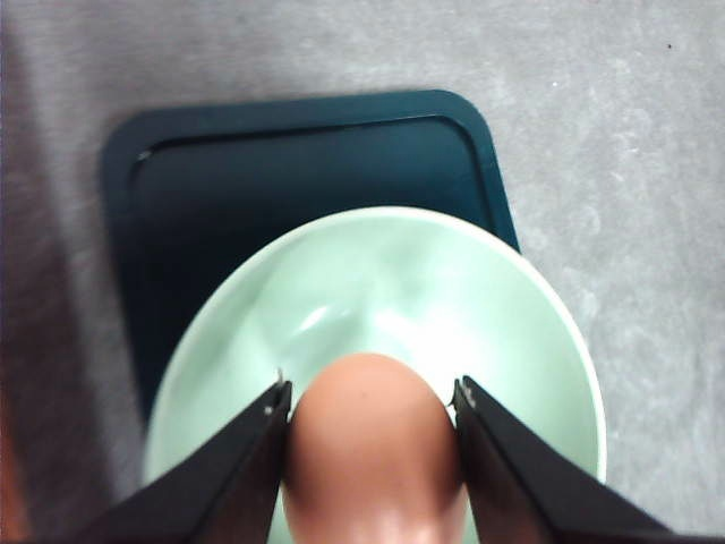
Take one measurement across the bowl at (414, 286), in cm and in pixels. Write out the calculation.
Actual size ≈ 12.6 cm
Opposite edges: (178, 344), (583, 343)
Apparent size = √((583 − 178)² + (344 − 343)²) = 405 px
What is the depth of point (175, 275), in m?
0.189
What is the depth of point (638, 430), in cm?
25.2
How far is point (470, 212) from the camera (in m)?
0.236
